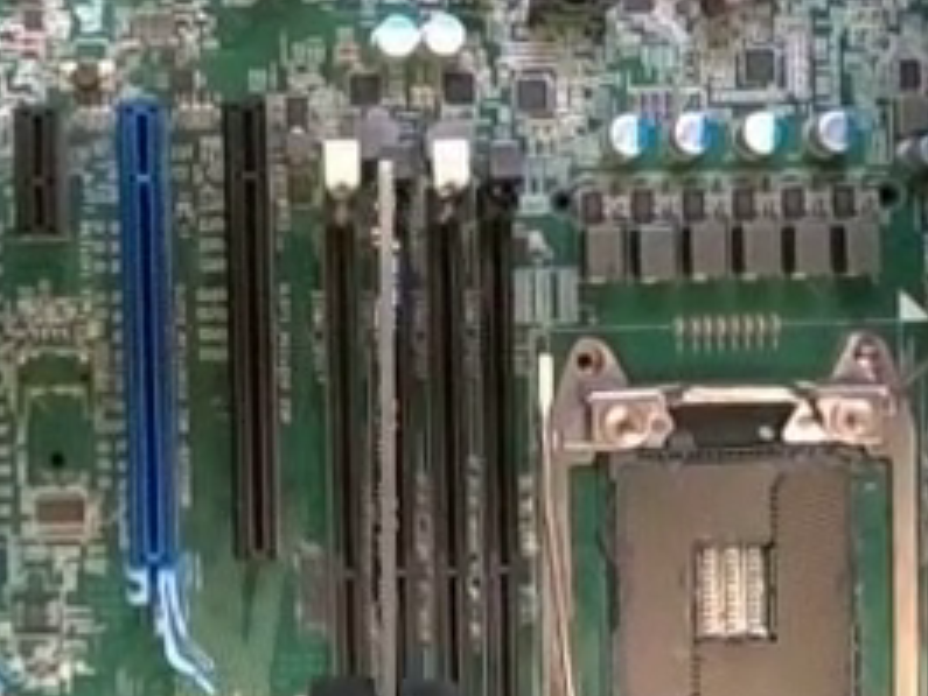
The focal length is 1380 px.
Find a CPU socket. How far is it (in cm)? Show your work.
Position in the image: (733, 578)
Opposite edges: (551, 582), (915, 582)
Apparent size = 915 − 551 = 364 px
Real size ≈ 7.4 cm
Distance from the camera = focal length × real size / apparent size = 1380 × 7.4 / 364 = 28.1 cm
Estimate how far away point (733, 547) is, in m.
0.275
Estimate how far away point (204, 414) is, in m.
0.274
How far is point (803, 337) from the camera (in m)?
0.275
